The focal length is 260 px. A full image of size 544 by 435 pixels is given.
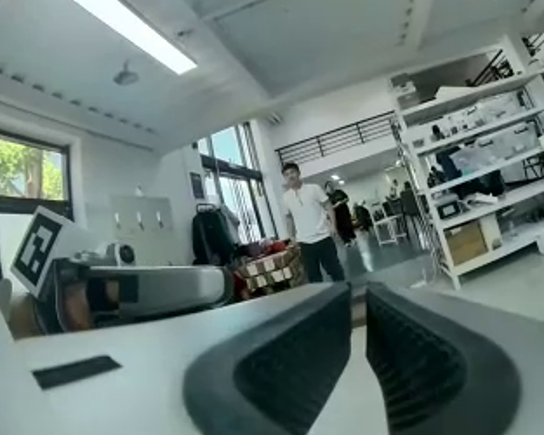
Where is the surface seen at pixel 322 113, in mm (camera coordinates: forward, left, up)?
(5063, -973, 2127)

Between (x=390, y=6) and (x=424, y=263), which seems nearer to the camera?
(x=390, y=6)

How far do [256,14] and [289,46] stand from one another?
1.976 feet

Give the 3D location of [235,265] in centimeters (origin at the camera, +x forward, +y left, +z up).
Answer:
(426.7, 57.0, -73.8)

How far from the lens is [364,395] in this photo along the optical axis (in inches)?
56.76

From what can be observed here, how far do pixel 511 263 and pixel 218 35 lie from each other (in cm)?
345.6

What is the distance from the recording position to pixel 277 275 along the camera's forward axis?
146.20 inches

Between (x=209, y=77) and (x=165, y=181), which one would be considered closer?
(x=209, y=77)

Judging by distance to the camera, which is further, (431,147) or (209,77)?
(209,77)

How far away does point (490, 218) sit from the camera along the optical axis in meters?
1.98

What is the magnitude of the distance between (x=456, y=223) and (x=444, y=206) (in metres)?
0.23

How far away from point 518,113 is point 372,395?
114.65 inches

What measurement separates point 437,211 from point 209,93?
293.1cm

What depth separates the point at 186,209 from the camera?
14.087ft

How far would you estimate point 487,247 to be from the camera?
2.02 meters

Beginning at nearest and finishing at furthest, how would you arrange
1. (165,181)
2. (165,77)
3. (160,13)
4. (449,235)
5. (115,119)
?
1. (160,13)
2. (449,235)
3. (165,77)
4. (115,119)
5. (165,181)

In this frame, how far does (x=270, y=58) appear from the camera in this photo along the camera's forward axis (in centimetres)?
254.0

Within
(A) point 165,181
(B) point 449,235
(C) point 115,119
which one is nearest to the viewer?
(B) point 449,235

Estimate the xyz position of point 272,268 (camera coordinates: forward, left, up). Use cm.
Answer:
(375.8, 1.1, -70.7)

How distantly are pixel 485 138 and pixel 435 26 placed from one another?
1.56 m

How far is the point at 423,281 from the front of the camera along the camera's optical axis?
2602 millimetres

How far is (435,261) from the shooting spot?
8.364 ft

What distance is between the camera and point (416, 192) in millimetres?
2647
